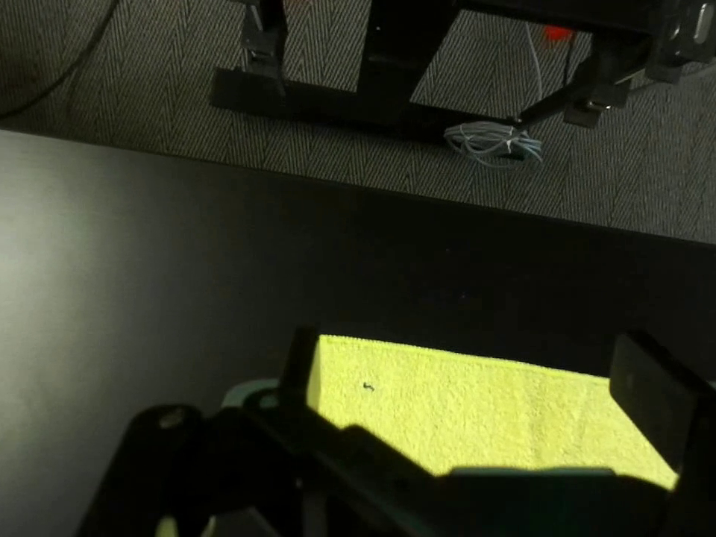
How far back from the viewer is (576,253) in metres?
0.412

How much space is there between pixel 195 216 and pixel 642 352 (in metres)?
0.329

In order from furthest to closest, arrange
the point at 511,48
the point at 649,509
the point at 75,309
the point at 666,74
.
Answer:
the point at 511,48
the point at 75,309
the point at 666,74
the point at 649,509

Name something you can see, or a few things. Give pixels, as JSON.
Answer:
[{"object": "towel", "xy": [482, 402]}]

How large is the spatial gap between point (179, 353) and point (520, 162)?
0.850m

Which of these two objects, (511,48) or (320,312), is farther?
(511,48)

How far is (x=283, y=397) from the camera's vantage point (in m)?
0.117

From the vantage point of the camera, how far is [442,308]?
1.360 ft

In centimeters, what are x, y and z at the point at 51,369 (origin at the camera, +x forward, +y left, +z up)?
(41.1, 22.8, -7.6)

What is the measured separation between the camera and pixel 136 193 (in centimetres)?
39.9

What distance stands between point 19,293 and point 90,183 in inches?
3.85

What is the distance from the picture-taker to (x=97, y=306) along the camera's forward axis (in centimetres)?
40.8

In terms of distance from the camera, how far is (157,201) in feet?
1.311

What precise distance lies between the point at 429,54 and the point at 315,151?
19.89 inches

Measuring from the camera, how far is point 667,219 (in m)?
1.086

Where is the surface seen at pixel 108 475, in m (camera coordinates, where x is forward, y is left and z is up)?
(0.093, 0.042, -0.035)

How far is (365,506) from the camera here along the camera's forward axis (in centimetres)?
8.1

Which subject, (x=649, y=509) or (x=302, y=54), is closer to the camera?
(x=649, y=509)
